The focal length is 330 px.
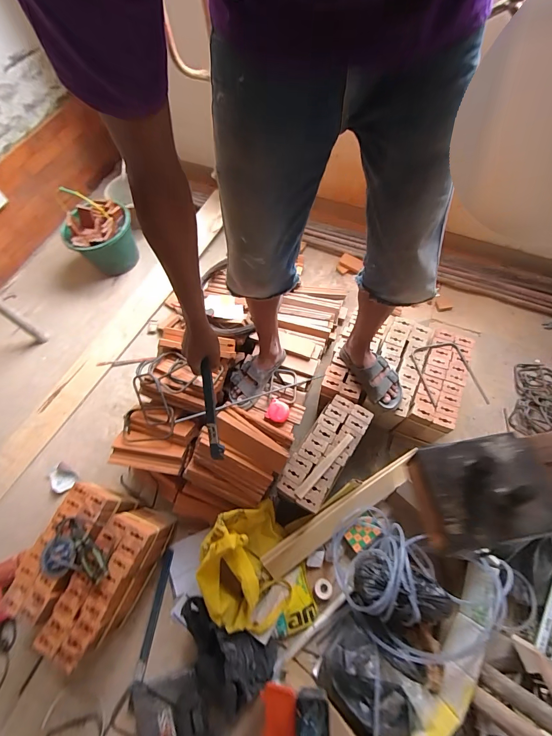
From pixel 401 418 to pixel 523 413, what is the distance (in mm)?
541

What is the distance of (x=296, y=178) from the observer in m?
0.57

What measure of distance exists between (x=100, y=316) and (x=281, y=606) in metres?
1.36

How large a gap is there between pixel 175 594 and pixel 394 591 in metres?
0.68

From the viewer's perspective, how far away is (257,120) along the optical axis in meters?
0.51

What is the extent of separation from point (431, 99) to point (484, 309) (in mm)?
1215

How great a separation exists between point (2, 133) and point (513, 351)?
2327mm

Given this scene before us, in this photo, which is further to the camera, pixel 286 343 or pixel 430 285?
pixel 286 343

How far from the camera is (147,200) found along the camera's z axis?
45.3 centimetres

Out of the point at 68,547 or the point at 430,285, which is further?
the point at 68,547

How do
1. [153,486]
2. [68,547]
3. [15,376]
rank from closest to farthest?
[68,547], [153,486], [15,376]

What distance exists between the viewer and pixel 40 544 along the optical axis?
92.1 centimetres

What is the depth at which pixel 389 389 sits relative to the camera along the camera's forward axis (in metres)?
1.03

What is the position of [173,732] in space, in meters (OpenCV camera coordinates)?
(-0.265, 0.941, 0.865)

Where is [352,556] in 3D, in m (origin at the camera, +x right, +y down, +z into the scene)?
(0.242, 0.599, 1.061)

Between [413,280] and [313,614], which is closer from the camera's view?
[413,280]

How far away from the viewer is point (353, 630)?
2.846ft

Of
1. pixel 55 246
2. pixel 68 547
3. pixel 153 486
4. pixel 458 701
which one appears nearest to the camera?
pixel 458 701

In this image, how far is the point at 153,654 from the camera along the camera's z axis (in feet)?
3.25

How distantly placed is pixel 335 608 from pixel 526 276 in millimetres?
1495

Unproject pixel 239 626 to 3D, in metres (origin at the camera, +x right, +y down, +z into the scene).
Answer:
(-0.102, 0.713, 0.925)

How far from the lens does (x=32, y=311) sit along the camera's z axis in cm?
147.7

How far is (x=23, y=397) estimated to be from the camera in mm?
1388
